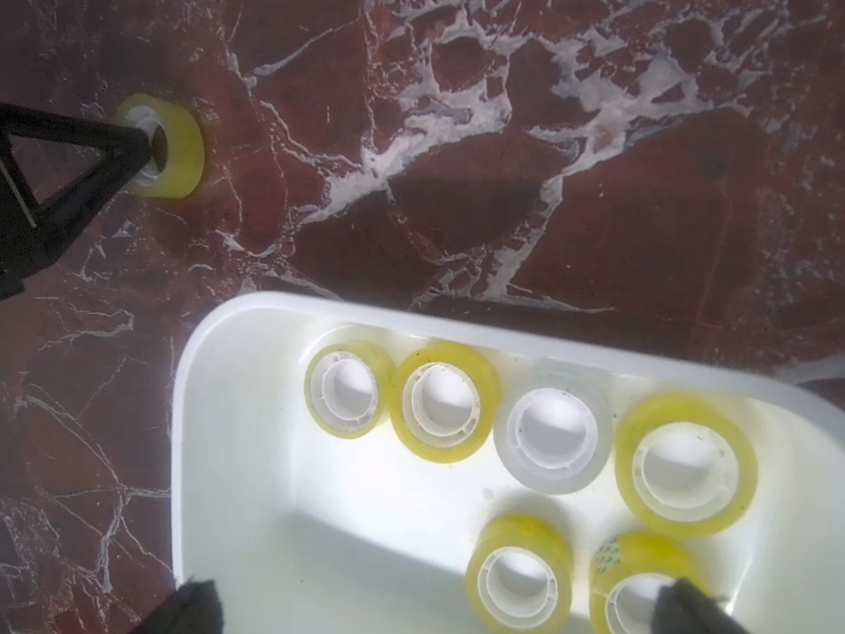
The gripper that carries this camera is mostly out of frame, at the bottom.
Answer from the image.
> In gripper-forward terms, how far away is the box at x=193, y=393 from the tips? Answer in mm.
Roughly 95 mm.
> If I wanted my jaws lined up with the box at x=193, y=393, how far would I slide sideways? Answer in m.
Roughly 0.098 m to the left for the box at x=193, y=393.
